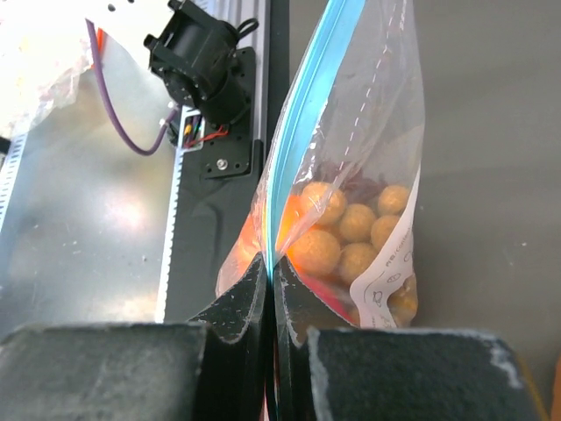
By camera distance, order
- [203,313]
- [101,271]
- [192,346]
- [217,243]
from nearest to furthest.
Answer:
[192,346], [203,313], [217,243], [101,271]

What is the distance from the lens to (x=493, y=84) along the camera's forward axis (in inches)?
14.13

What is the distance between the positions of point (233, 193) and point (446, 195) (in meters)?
0.241

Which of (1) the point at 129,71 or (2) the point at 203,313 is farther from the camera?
(1) the point at 129,71

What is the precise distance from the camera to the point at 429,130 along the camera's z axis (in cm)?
36.8

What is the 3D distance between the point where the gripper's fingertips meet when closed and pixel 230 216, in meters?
0.279

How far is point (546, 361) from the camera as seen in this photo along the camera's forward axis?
0.276 meters

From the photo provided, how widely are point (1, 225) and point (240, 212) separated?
17.97 inches

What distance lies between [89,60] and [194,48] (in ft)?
1.337

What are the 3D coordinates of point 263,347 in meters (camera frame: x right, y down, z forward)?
(-0.004, 0.034, 0.087)

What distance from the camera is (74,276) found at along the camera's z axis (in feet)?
1.580

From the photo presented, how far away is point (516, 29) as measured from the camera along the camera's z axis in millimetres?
368

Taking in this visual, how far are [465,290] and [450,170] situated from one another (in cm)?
12.0

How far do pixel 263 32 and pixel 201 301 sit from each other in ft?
1.274

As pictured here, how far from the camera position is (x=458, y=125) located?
360 mm

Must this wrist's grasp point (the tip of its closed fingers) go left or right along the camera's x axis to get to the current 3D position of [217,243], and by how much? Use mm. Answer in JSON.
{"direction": "left", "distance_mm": 72}

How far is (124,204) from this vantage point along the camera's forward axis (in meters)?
0.490

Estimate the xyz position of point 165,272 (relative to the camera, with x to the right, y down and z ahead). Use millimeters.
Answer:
(-144, 74, 429)

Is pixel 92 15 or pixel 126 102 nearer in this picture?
pixel 92 15

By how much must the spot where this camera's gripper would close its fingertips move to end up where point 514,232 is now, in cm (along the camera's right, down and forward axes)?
(21.9, -0.2, 16.2)

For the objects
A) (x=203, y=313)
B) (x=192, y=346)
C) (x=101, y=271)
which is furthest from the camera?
(x=101, y=271)

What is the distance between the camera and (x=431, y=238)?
33.6cm

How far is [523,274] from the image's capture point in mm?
299

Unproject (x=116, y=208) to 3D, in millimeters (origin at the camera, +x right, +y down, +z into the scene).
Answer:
(-237, -7, 494)

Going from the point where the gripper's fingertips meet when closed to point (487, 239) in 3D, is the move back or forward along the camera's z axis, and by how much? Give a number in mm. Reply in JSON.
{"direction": "forward", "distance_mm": 169}

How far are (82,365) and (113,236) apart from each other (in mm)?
497

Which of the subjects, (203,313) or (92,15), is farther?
(92,15)
